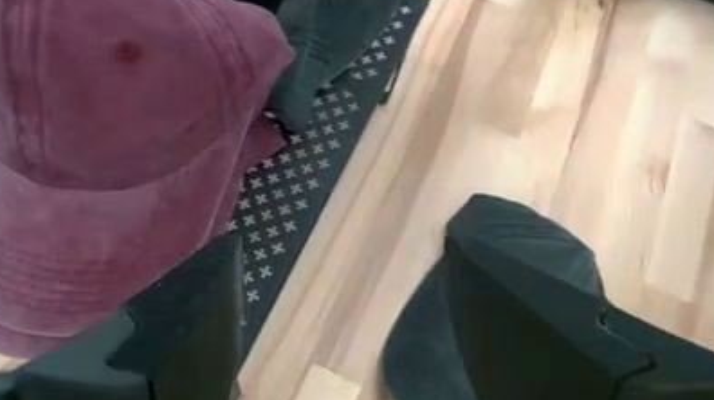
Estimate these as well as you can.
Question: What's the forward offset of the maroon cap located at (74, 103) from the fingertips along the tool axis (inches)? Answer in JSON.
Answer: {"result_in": 4.1}

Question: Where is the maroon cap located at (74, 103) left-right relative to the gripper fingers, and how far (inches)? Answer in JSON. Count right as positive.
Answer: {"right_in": -3.5}

